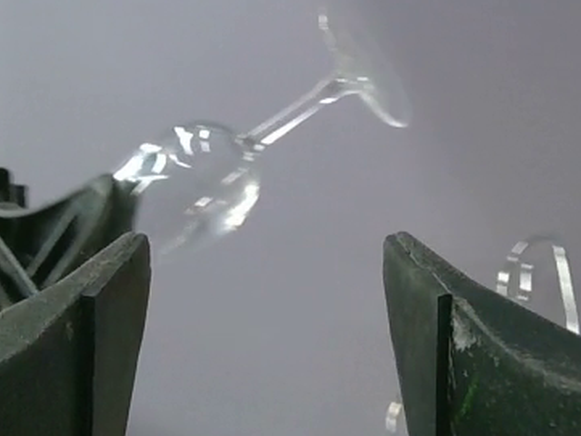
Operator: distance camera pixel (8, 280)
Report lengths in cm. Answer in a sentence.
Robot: Relative to the camera, pixel (8, 280) sits at a depth of 36.8 centimetres.
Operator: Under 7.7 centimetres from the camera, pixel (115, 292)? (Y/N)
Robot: N.
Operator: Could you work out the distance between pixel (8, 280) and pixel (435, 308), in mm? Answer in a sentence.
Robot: From pixel (8, 280) to pixel (435, 308) it is 326 millimetres.
